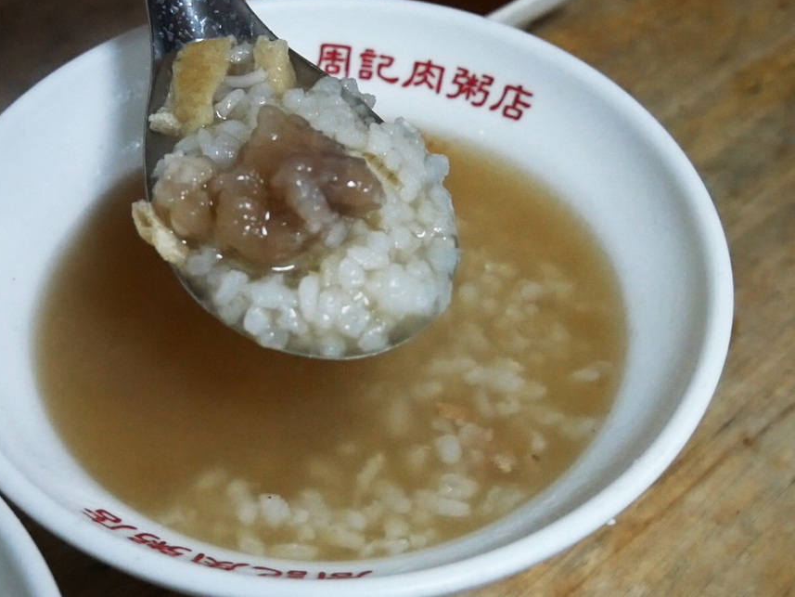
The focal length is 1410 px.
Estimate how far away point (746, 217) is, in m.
0.32
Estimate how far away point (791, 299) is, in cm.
30.3
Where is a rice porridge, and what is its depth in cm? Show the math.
Location: (341, 418)
Opposite edges: (51, 418), (621, 360)
Size in the image = √((621 - 51)² + (418 - 360)²) = 573 px
Real size ≈ 11.3 cm
Distance from the camera = focal length × real size / size in the image = 1410 × 11.3 / 573 = 27.8 cm
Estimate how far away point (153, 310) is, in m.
0.29
